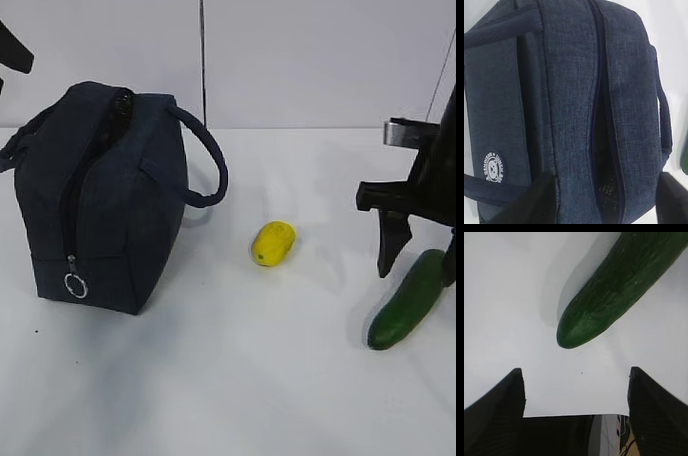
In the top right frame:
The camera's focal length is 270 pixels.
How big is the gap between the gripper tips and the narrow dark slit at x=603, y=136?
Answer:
11.1 centimeters from the fingertips.
